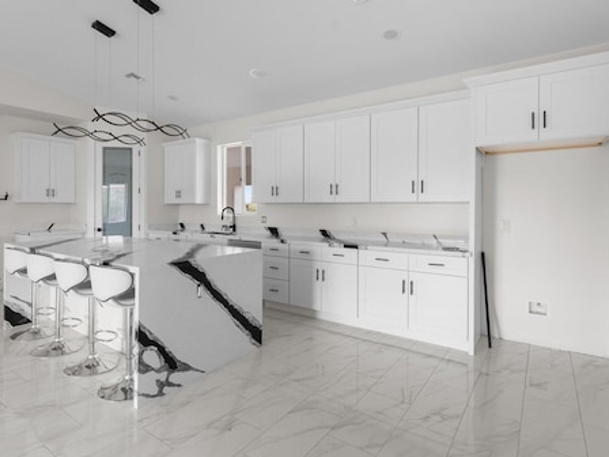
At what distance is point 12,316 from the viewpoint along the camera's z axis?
4.14m

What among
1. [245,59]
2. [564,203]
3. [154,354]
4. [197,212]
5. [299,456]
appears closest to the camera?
[299,456]

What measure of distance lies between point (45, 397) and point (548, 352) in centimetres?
413

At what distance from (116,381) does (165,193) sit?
14.5 feet

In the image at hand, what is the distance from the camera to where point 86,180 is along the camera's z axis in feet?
20.4

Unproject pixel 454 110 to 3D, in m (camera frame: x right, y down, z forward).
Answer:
(1.51, -1.19, 3.84)

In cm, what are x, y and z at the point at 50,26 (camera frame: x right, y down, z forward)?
(-287, -229, 408)

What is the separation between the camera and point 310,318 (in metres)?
4.66

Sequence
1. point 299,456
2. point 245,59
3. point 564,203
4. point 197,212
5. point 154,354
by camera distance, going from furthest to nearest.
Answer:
point 197,212 → point 245,59 → point 564,203 → point 154,354 → point 299,456

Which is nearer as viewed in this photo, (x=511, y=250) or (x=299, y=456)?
(x=299, y=456)

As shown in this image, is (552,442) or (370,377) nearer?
(552,442)

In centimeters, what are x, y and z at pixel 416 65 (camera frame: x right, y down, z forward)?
(118, -172, 398)

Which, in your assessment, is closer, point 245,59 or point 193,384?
point 193,384

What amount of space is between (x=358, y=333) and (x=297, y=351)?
0.82m

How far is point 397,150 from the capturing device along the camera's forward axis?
166 inches

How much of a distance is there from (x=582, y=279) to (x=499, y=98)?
5.94 ft

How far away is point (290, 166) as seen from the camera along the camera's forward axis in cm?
510

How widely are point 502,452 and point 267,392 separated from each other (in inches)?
58.2

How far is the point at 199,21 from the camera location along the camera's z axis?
371cm

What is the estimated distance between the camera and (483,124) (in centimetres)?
340

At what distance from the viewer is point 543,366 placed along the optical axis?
333cm

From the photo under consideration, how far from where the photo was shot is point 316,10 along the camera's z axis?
3.31 metres

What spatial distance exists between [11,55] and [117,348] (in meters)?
4.14
